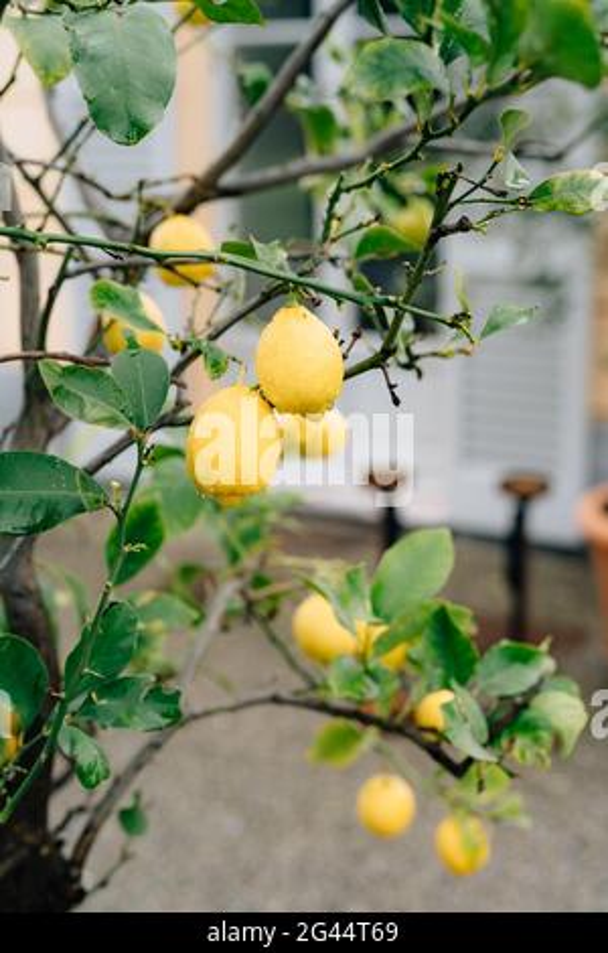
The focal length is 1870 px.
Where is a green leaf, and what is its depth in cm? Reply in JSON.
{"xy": [124, 67], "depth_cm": 112.1}
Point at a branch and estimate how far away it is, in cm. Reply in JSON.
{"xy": [238, 708], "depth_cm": 169.5}
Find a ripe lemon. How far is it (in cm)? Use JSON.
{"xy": [234, 445], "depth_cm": 124.4}
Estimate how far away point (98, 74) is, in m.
1.120
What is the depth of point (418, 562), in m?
1.567
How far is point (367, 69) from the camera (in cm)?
114.0
